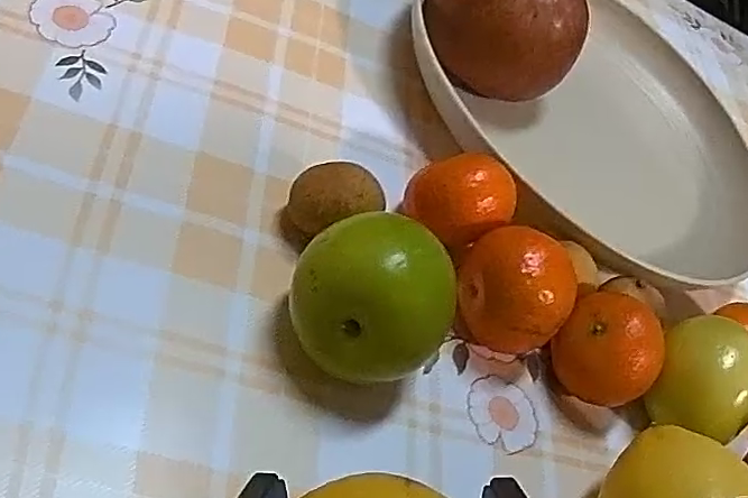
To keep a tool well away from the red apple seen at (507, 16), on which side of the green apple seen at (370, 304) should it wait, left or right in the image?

left

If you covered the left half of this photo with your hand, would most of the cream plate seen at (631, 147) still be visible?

yes

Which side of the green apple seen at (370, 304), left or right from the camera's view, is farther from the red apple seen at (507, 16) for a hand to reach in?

left

